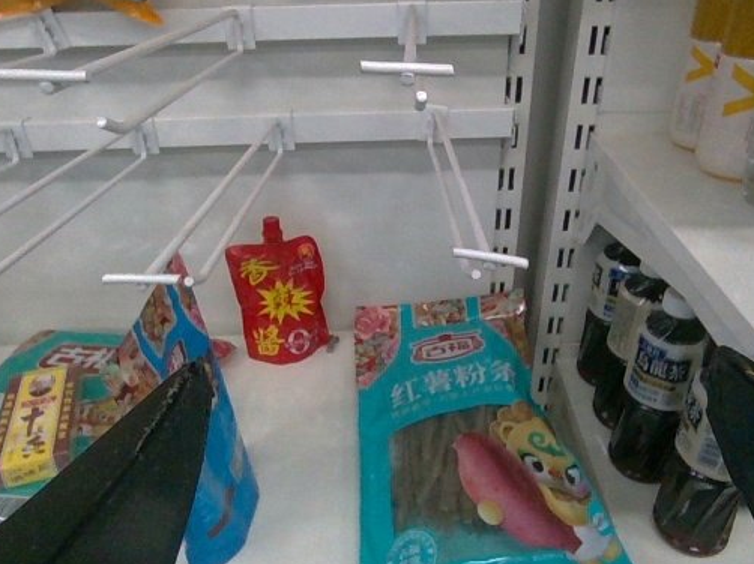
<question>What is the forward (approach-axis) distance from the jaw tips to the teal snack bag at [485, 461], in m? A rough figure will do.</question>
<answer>0.26 metres.</answer>
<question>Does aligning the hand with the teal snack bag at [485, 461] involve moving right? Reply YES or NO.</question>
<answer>YES.</answer>
